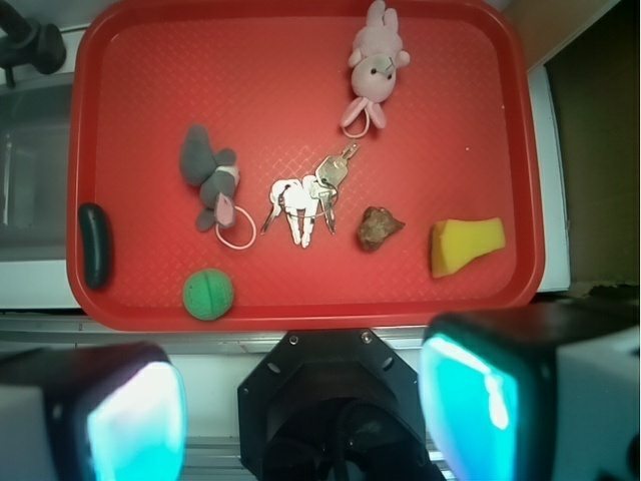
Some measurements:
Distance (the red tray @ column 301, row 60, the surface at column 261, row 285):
8.1 inches
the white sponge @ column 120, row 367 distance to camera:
not in this picture
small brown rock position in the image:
column 380, row 226
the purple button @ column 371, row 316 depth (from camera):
not found
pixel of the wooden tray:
not in the image
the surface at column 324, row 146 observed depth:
11.5 inches
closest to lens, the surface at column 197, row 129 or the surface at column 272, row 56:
the surface at column 197, row 129
